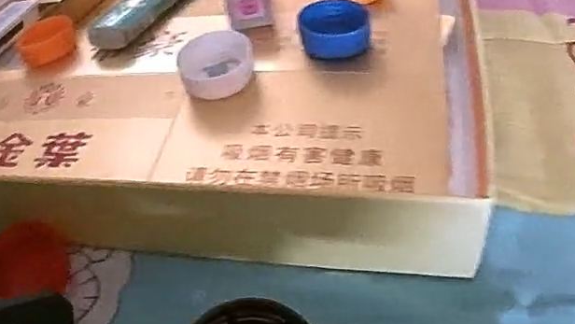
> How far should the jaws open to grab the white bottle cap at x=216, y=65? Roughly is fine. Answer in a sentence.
Edge to edge, the white bottle cap at x=216, y=65 spans 3 centimeters.
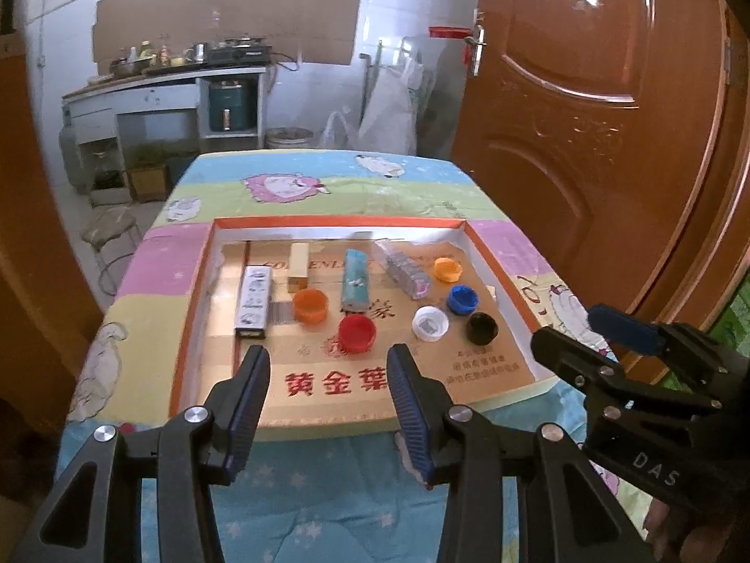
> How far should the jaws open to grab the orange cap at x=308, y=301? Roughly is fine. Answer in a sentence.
Edge to edge, the orange cap at x=308, y=301 spans 3 centimeters.
